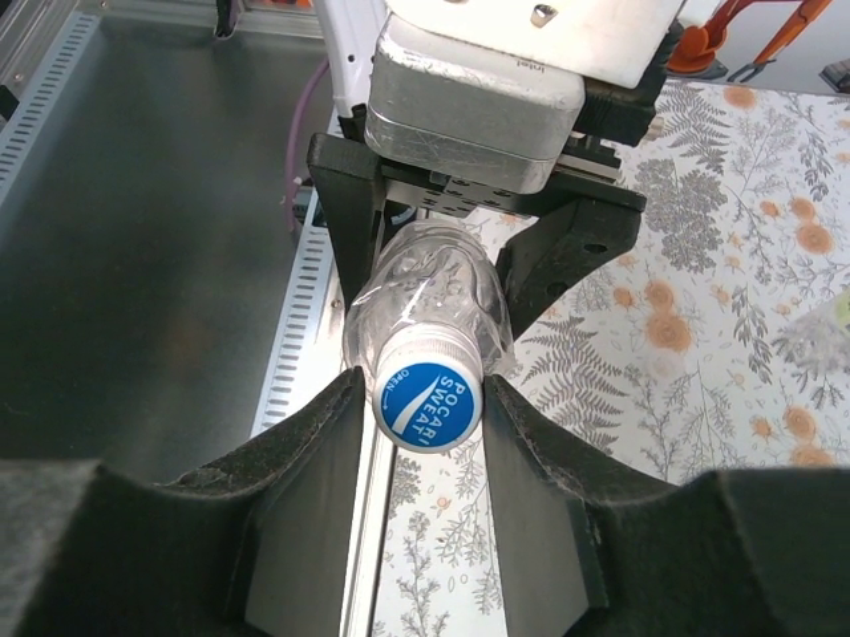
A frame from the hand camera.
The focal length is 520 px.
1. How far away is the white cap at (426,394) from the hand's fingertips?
15 millimetres.
